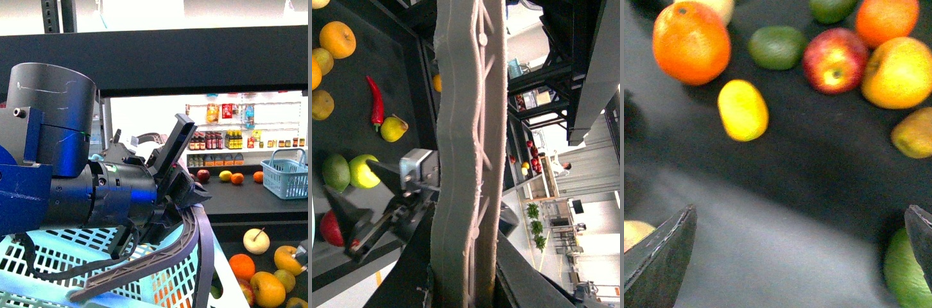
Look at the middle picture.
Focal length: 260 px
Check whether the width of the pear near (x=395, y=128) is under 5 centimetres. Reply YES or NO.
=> NO
